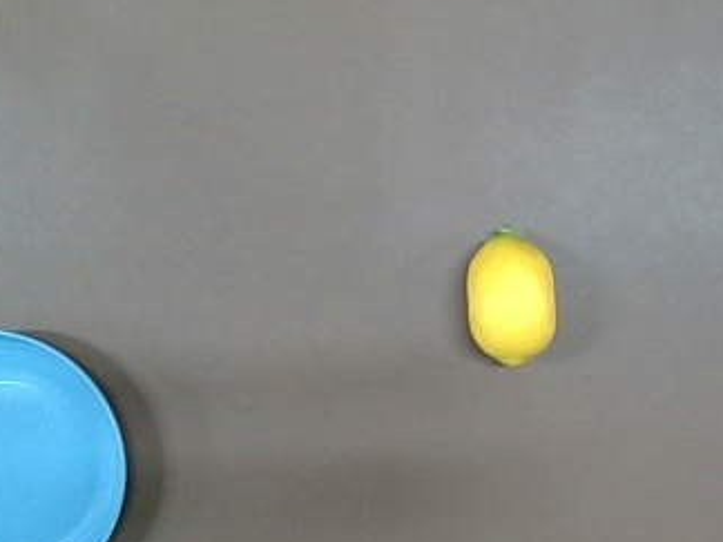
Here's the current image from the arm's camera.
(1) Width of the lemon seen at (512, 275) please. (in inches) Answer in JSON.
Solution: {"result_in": 2.2}
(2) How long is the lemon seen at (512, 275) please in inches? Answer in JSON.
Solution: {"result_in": 3.5}
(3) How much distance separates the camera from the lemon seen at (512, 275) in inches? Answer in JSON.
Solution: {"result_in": 21.7}
